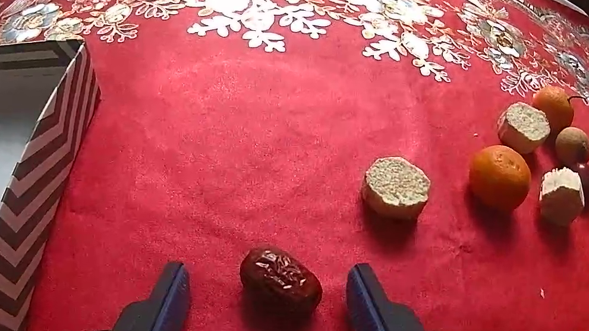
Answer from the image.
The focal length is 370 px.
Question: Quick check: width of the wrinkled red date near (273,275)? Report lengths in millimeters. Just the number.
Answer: 18

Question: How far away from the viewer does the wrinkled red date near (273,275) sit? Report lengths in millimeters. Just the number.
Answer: 115

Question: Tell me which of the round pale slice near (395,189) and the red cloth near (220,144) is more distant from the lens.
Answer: red cloth

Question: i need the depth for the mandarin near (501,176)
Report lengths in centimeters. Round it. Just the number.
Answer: 14

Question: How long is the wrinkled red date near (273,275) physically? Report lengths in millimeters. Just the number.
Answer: 28

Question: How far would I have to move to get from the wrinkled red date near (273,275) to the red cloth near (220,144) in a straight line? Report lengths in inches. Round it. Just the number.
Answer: 3

